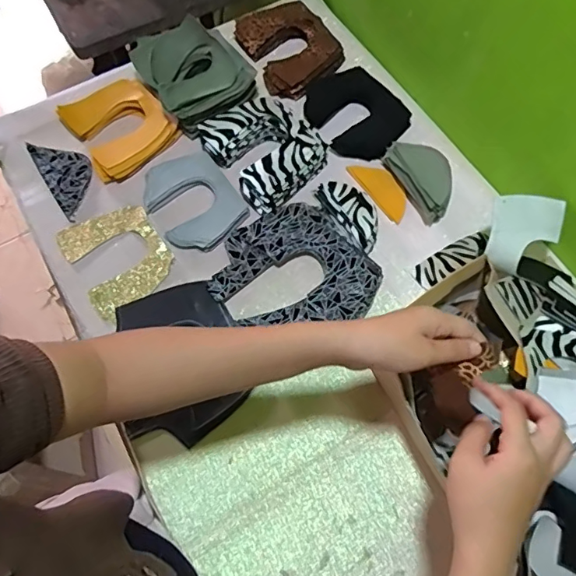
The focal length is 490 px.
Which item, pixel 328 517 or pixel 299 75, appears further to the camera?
pixel 299 75

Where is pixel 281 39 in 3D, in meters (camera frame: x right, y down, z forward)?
(-0.011, -0.410, 0.813)

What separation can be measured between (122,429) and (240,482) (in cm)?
15.4

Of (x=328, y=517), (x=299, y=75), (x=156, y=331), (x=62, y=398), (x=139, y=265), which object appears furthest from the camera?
(x=299, y=75)

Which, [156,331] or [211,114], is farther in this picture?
[211,114]

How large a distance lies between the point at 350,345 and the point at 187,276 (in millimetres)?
333

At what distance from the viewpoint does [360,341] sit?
0.387 metres

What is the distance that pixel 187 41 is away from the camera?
0.748 metres

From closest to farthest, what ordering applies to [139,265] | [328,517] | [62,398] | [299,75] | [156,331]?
1. [62,398]
2. [156,331]
3. [328,517]
4. [139,265]
5. [299,75]

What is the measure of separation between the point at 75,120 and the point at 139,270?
270 mm

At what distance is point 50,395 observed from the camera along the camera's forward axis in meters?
0.318

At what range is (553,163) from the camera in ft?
2.042

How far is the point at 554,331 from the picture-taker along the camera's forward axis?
1.825 feet

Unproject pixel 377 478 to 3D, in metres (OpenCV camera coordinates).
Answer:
(0.101, 0.214, 0.554)

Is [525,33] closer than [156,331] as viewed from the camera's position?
No

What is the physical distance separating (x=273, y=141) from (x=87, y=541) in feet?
1.916

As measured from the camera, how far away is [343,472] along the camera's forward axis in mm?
560

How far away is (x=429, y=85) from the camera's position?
0.749m

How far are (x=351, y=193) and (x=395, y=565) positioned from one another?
0.455 metres

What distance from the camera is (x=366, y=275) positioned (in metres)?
0.625

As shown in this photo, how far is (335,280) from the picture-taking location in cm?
62.6

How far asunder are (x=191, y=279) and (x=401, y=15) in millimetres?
485

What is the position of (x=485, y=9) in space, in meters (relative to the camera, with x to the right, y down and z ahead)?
(0.236, -0.333, 0.590)
